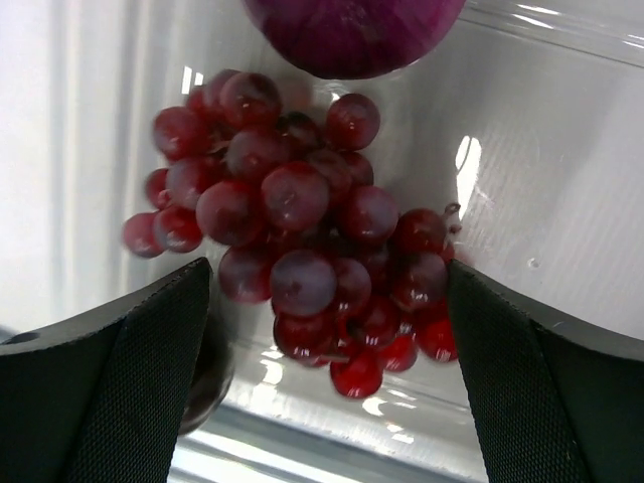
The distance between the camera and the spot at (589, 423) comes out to 6.3cm.
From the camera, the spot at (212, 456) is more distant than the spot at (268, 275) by 12.6cm.
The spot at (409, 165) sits 18.2cm from the camera.
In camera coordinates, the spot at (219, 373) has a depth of 18.3cm.
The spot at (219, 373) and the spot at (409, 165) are 13.2cm apart.
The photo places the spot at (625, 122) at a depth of 16.9cm.
